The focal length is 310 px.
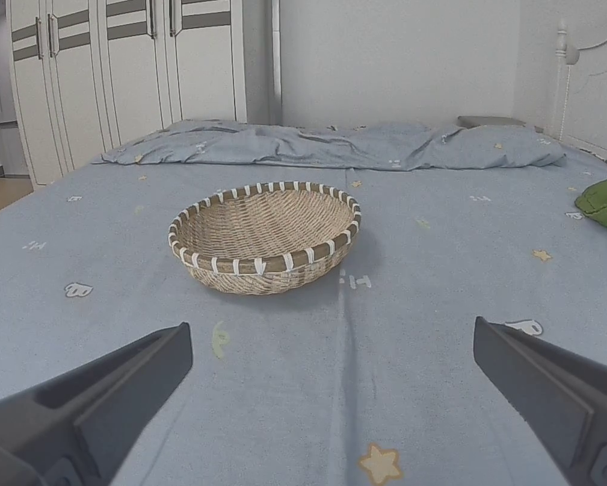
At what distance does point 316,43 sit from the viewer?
1585 millimetres

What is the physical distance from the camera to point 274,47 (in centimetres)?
160.1

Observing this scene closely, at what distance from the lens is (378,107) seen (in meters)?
1.75

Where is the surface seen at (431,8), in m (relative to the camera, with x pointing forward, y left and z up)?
(1.397, -0.746, 1.352)

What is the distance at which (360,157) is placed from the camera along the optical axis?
875mm

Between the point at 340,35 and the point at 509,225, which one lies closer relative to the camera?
the point at 509,225

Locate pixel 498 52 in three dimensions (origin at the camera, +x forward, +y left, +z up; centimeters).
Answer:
(147.4, -121.9, 114.4)

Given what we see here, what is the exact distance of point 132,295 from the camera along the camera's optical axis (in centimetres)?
41.9

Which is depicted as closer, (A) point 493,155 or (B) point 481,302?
(B) point 481,302

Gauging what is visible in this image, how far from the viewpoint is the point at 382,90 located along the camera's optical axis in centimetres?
169.2

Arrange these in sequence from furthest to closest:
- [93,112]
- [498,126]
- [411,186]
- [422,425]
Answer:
[93,112] → [498,126] → [411,186] → [422,425]

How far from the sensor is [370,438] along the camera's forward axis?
0.25 meters

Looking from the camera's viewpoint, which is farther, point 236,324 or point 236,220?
point 236,220

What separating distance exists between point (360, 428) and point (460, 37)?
6.669ft

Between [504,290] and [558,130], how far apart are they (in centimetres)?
135.1

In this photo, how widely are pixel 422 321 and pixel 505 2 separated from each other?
2092 mm

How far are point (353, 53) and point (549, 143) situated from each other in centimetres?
123.2

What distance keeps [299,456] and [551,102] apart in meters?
1.76

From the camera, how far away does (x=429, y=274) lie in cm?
44.2

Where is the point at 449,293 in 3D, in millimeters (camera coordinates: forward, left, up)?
(402, -194, -74)

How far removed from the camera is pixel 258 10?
4.408 ft

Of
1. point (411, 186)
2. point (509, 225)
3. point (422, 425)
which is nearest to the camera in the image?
point (422, 425)

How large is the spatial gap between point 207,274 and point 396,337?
228 millimetres
